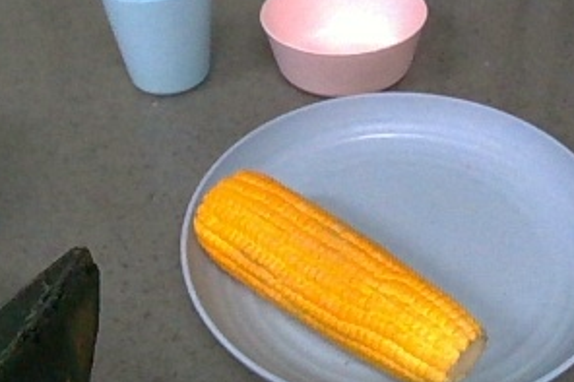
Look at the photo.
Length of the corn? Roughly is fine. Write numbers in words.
Sixteen centimetres

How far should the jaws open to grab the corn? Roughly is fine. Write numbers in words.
Five centimetres

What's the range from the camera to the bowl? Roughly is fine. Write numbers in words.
Sixty-one centimetres

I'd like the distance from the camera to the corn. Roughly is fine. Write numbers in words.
Thirty-eight centimetres

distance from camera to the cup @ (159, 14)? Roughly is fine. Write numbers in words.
Fifty-one centimetres

